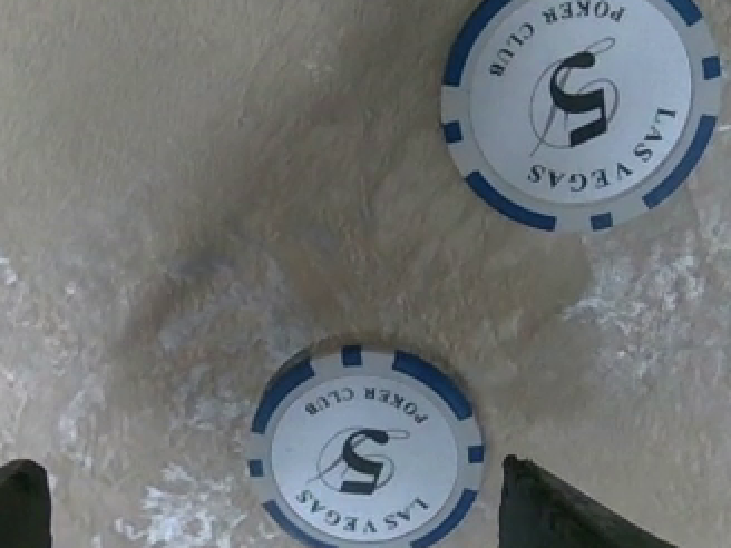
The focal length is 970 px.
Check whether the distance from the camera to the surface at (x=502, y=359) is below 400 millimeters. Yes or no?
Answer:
yes
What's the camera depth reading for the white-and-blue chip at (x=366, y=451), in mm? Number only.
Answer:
163
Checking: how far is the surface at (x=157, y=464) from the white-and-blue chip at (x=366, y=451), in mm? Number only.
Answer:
38
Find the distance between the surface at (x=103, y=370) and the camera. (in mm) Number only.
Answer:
164
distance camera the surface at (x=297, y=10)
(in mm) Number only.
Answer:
146
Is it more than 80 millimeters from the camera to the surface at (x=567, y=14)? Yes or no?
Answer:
yes
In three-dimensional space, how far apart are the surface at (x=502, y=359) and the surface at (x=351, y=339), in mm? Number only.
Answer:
25
